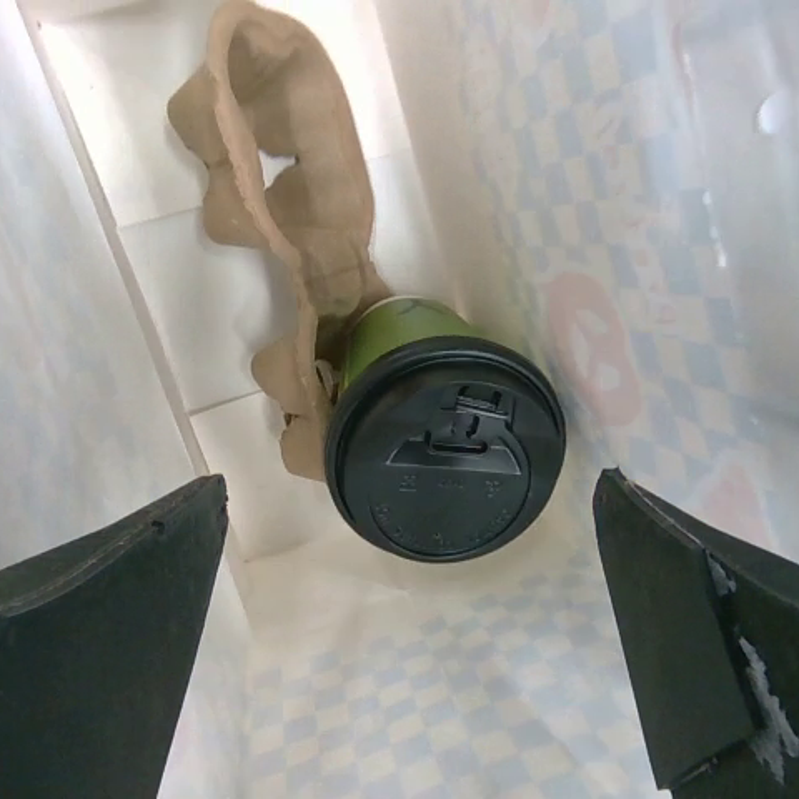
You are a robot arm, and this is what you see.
> What is the depth gap between the gripper fingertips and the brown pulp carrier at (292, 183), along the approach direction only (millimetres)?
183mm
> You're trying to reach the takeout coffee at (446, 450). Move left or right?
right
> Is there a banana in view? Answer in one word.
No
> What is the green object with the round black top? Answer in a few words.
A lidded takeout cup
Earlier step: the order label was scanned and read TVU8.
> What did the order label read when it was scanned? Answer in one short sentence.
The order label read TVU8.
> Should the hand be moved left or right to match up with the brown pulp carrier at (292, 183)?
left
> please estimate depth for the takeout coffee at (446, 450)
(in millimetres)
229mm
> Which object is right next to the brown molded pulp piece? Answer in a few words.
The cup with a lid
